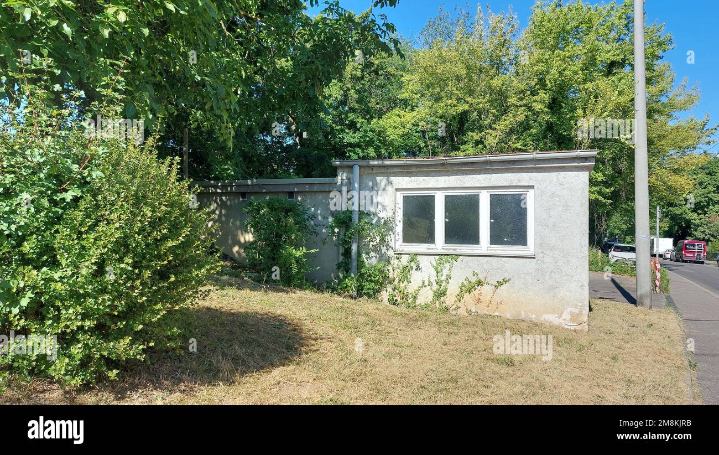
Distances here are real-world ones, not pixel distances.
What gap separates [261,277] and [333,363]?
5.10m

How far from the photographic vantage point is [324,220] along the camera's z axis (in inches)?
409

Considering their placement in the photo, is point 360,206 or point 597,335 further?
point 360,206

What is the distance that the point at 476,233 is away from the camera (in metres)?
8.62

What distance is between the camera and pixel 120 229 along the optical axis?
141 inches

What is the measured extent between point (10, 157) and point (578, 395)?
574 centimetres

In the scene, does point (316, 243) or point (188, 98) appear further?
point (316, 243)

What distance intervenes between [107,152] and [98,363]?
180 cm

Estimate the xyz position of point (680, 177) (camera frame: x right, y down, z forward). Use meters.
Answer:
(18.71, -2.88, 25.17)

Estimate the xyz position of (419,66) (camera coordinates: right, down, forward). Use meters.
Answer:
(3.56, -9.56, 25.61)

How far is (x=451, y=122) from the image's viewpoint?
78.4 ft

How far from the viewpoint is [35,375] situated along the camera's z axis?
3.69m

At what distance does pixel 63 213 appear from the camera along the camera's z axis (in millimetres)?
3453

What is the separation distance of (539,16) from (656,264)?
1540cm

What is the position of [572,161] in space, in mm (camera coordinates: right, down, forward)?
(3827, -1179, 7773)

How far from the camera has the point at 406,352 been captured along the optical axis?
5840 millimetres

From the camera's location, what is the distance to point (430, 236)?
9.05 meters

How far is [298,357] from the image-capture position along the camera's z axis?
17.2ft

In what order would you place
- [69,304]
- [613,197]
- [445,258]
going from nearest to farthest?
1. [69,304]
2. [445,258]
3. [613,197]

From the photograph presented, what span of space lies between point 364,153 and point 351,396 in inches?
628

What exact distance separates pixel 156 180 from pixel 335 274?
6376 millimetres

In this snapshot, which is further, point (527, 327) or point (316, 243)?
point (316, 243)
